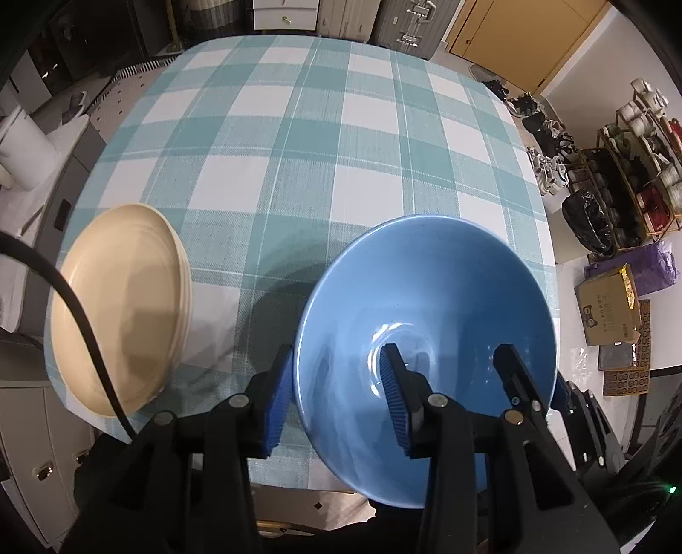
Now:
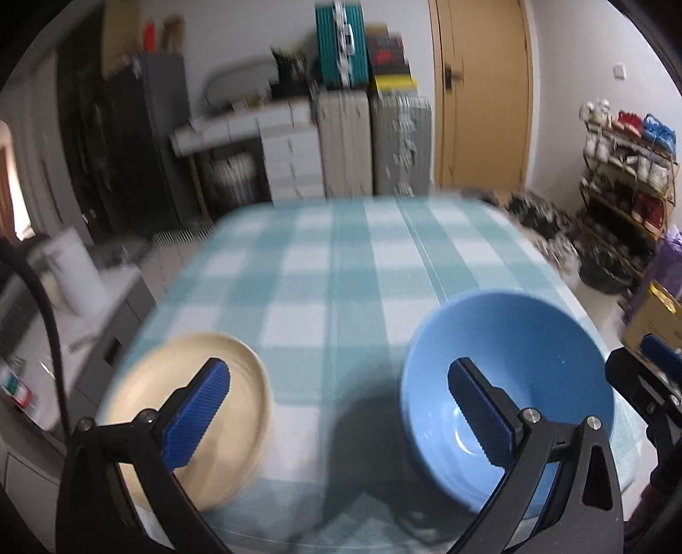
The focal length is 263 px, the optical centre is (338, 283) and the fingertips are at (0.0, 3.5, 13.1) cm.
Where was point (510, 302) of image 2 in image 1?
[478, 242]
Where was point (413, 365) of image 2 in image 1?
[334, 276]
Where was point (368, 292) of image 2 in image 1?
[323, 150]
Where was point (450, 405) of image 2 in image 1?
[372, 329]
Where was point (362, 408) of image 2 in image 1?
[285, 293]
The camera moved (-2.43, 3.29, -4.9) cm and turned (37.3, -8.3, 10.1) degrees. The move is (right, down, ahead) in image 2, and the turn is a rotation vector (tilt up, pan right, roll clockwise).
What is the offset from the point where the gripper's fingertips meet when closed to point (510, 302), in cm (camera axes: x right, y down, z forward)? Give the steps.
In image 1: (478, 242)
Lens distortion: too large to triangulate
Estimated depth ~ 18.0 cm
Right of the camera ~ 13.9 cm
Down from the camera ~ 1.6 cm
From the fingertips = (right, down, depth) - fingertips = (13.9, 1.6, 18.0) - (0.0, 3.5, 13.1) = (13.9, -1.9, 4.9) cm
Between the fingers? no
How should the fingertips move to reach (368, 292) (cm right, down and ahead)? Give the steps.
In image 1: (323, 150)
Lens distortion: too large to triangulate
Estimated depth ~ 35.4 cm
Right of the camera = (x - centre x) * depth / focal length = (368 - 338) * 35.4 / 263 = 4.0 cm
Down from the camera = (y - centre y) * depth / focal length = (292 - 283) * 35.4 / 263 = 1.2 cm
From the fingertips = (right, down, depth) - fingertips = (4.0, 1.2, 35.4) - (0.0, 3.5, 13.1) = (4.0, -2.3, 22.3) cm
Between the fingers? no
